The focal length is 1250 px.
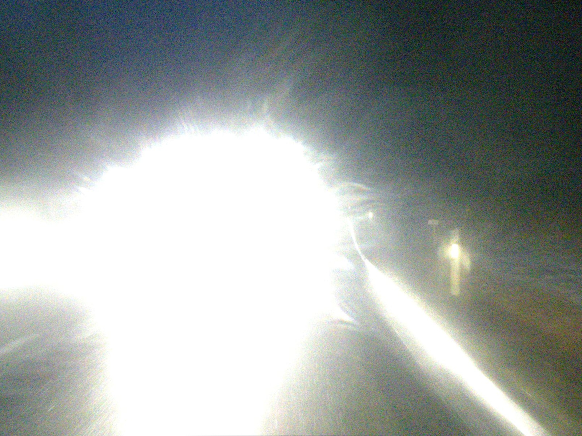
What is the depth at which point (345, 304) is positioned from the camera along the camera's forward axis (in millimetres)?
18053

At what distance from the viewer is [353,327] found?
14787 millimetres

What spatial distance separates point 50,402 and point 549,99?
2534cm

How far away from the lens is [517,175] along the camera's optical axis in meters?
37.2

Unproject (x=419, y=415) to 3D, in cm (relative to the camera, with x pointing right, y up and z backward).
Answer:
(91, -139, -884)

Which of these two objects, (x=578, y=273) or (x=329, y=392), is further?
(x=578, y=273)

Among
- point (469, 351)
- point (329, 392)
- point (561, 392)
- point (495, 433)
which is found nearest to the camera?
point (495, 433)

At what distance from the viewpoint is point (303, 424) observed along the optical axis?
27.5ft

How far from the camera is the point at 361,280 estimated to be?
23.0 m

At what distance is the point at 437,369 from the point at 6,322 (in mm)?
5995

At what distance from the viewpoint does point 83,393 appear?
9.57 m

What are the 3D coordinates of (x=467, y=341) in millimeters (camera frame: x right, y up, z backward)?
(1722, -1201, -12198)

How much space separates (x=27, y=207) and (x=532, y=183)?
13.6 meters

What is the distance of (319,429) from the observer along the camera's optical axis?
8278 millimetres

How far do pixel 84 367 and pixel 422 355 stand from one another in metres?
3.36

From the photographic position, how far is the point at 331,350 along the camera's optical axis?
1267 cm

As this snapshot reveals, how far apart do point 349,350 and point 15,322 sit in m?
4.56

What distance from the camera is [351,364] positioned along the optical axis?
11.4 metres

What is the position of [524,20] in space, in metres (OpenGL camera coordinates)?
(5.84, 4.90, -31.11)

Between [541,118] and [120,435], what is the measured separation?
32.6 metres

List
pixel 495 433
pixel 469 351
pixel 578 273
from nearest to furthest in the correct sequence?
pixel 495 433 < pixel 469 351 < pixel 578 273

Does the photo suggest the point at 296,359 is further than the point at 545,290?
No

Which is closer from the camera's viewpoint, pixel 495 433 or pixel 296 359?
pixel 495 433
